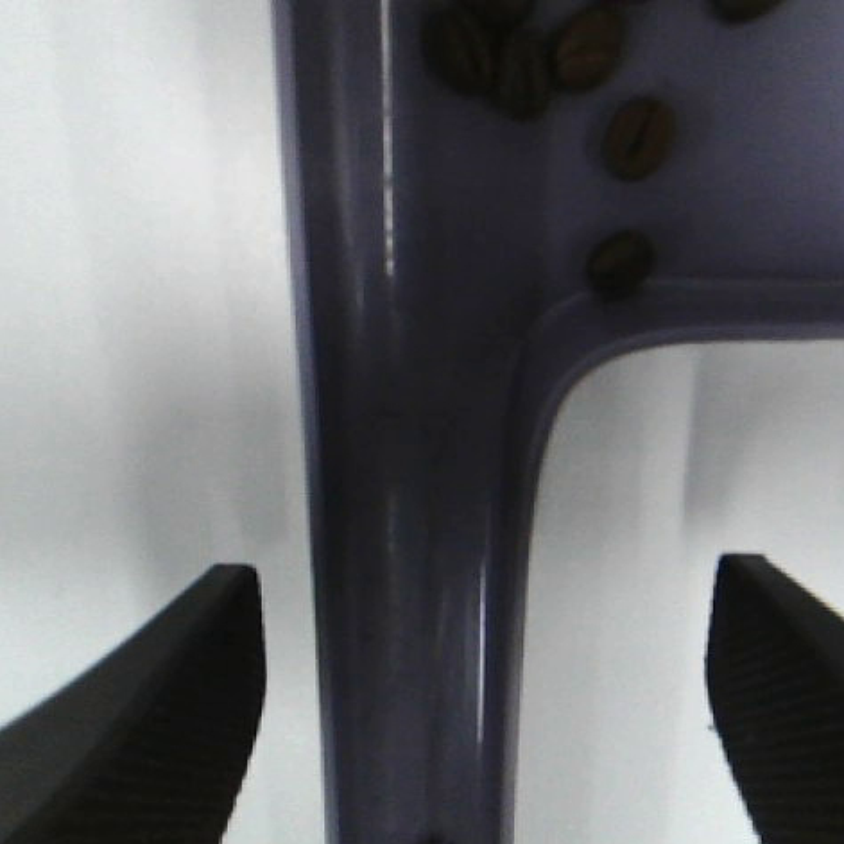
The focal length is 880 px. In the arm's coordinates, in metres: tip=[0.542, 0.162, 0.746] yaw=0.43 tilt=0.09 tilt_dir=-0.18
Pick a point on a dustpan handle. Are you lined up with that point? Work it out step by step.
Dustpan handle: at (405, 540)
Where the gripper would land: (469, 536)
Error right in the image ≈ -0.010 m
Error up in the image ≈ 0.000 m
Image right, in the arm's axes = (cos(yaw), sin(yaw)) = (cos(0.43), sin(0.43)) = (0.909, 0.417)
Image up, in the arm's axes = (-sin(yaw), cos(yaw)) = (-0.417, 0.909)
Move = error right · image right + error up · image up = -0.010 · (0.909, 0.417) + 0.000 · (-0.417, 0.909) = (-0.009, -0.004) m
New position = tip + move = (0.542, 0.162) + (-0.009, -0.004) = (0.533, 0.158) m
Length of the move = √((-0.009)² + (-0.004)²) = 0.010 m
Lined up (within 0.02 m)? 0.010 < 0.02, so yes
